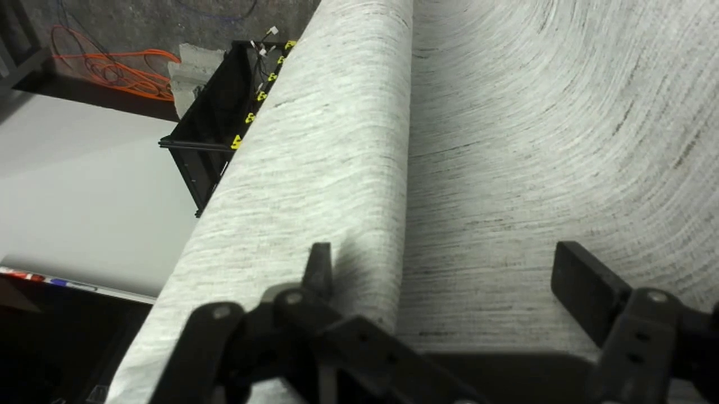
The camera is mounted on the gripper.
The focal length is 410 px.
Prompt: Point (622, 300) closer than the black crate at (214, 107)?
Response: Yes.

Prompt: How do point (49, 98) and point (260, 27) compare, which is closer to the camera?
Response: Point (260, 27).

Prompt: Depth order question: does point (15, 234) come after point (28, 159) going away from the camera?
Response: No.

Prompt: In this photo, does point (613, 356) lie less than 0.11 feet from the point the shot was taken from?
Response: No.

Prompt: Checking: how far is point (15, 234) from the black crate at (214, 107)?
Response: ~2.6 feet.

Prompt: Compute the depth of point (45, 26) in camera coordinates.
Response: ~5.7 feet.

